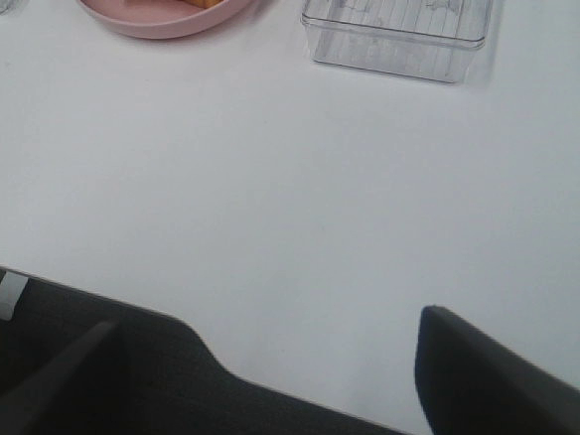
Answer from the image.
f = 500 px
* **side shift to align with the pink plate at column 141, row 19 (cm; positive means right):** -10
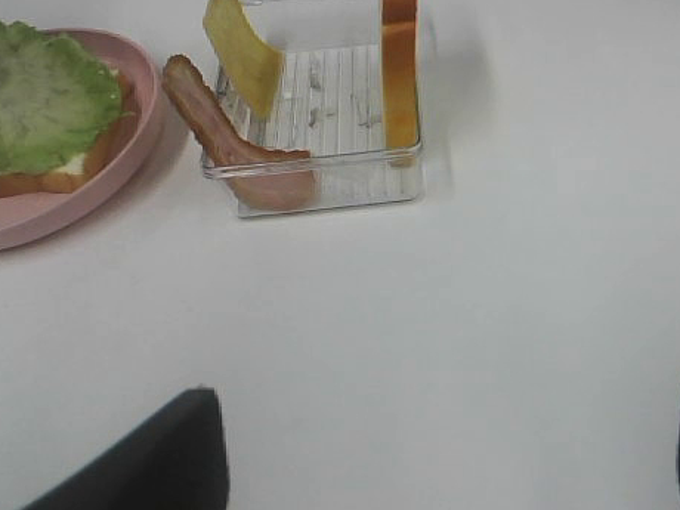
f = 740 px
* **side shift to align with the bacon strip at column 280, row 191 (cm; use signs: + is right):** -10
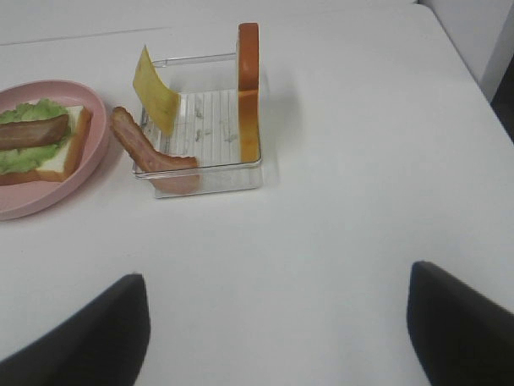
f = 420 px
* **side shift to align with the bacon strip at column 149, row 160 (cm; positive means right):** -12
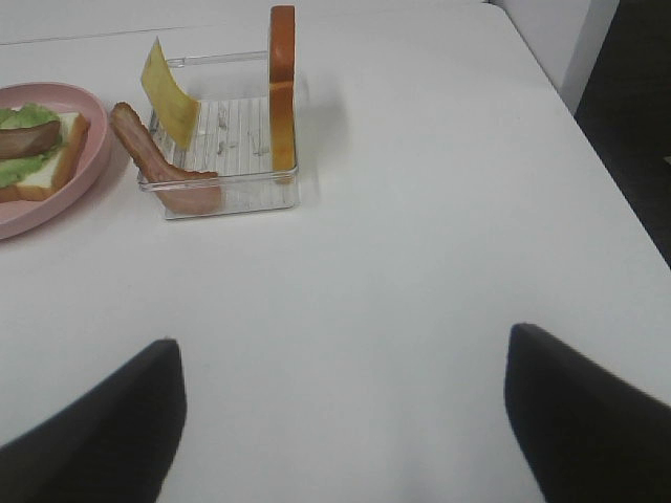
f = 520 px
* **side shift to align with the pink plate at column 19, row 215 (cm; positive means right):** -26
